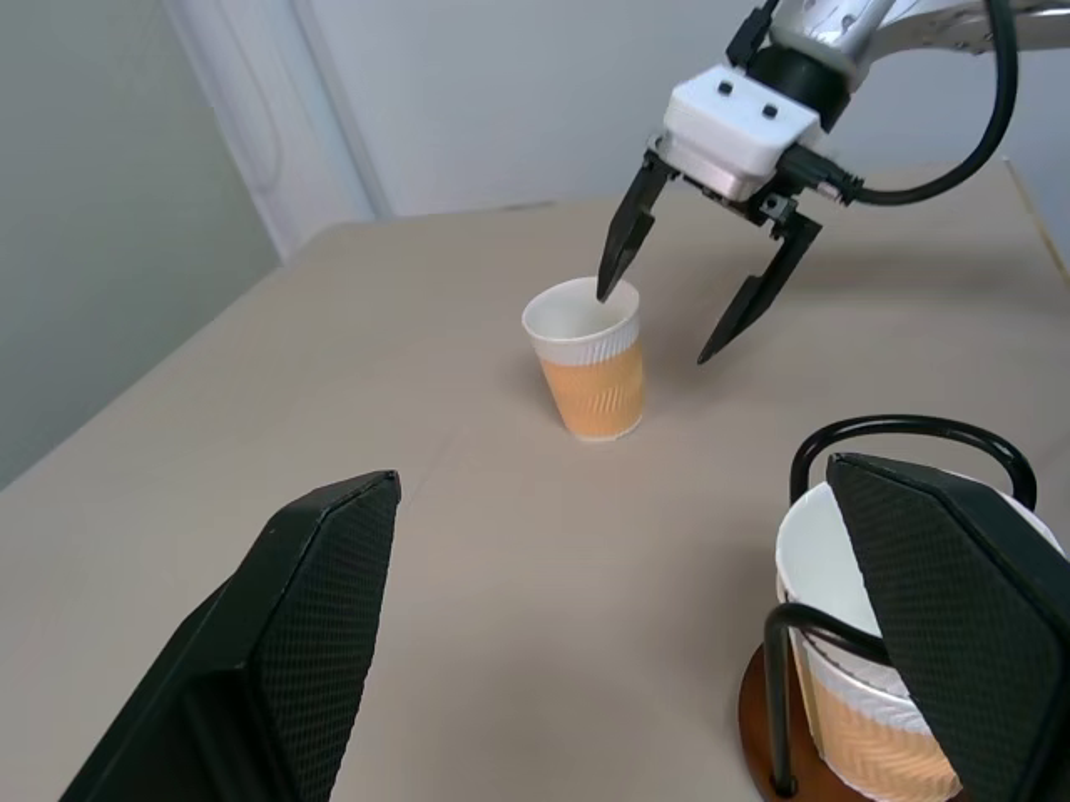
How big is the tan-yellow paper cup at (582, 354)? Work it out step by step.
True size: about 10.0 cm
Edges: (578, 280), (588, 440)
Size in the image = sqrt((588 - 578)^2 + (440 - 280)^2) = 160 px
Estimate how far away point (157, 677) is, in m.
0.060
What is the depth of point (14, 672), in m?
0.373
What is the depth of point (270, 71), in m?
0.851
